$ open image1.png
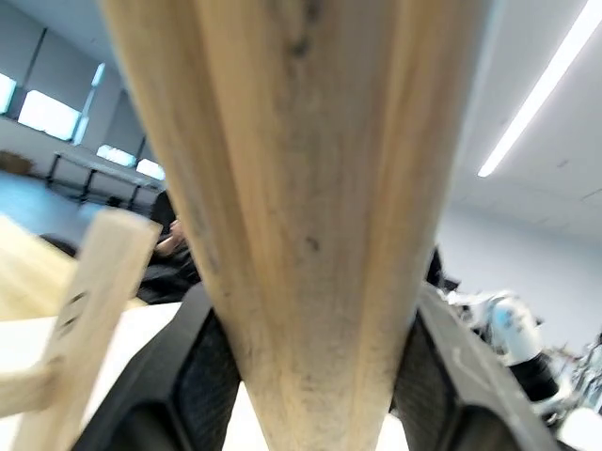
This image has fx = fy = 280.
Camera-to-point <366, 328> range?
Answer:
About 6.1 centimetres
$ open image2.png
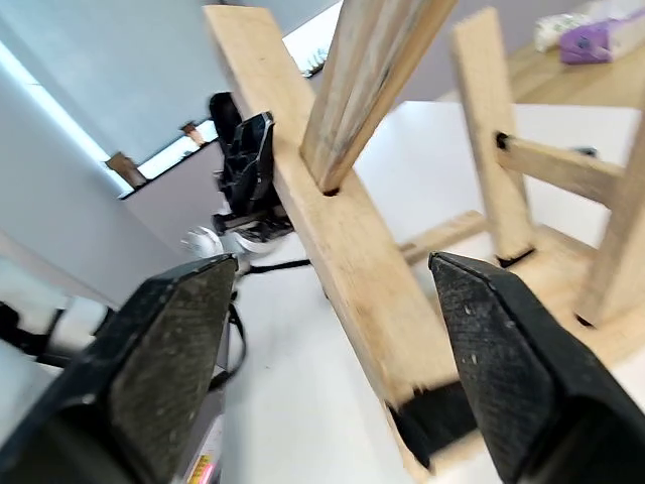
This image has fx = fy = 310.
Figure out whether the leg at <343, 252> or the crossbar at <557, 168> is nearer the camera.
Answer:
The leg
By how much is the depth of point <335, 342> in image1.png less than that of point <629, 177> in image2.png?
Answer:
9.4 centimetres
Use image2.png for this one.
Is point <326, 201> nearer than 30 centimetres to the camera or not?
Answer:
Yes
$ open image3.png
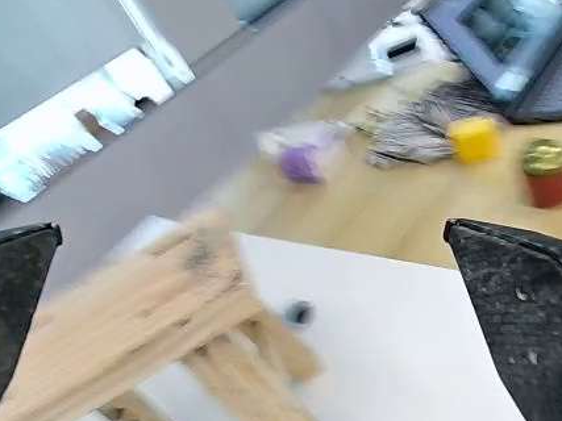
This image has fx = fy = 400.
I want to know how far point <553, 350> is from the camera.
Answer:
About 6.9 centimetres
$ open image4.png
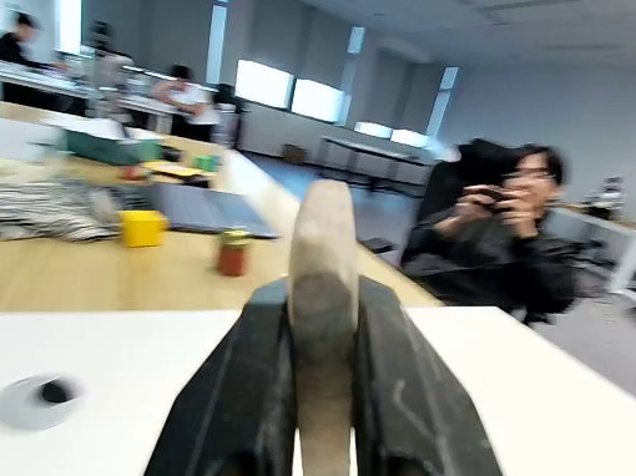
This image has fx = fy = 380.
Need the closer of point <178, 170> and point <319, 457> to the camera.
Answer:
Point <319, 457>
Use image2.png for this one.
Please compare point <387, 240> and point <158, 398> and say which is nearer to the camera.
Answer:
Point <158, 398>
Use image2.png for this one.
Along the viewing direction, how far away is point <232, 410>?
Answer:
About 39.5 centimetres
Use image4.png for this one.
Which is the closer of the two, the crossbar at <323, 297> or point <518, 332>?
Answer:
The crossbar at <323, 297>
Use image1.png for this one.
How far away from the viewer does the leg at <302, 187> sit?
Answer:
About 4.4 centimetres
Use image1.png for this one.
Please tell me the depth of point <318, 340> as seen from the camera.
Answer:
About 6.3 centimetres
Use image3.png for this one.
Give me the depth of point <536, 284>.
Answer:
About 7.3 centimetres
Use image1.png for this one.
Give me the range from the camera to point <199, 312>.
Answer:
About 6.5 centimetres
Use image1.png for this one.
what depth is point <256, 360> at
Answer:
About 6.9 centimetres
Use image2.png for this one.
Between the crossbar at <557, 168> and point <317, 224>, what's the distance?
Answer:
About 18.1 centimetres
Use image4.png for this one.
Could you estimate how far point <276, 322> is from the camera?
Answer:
About 7.2 centimetres
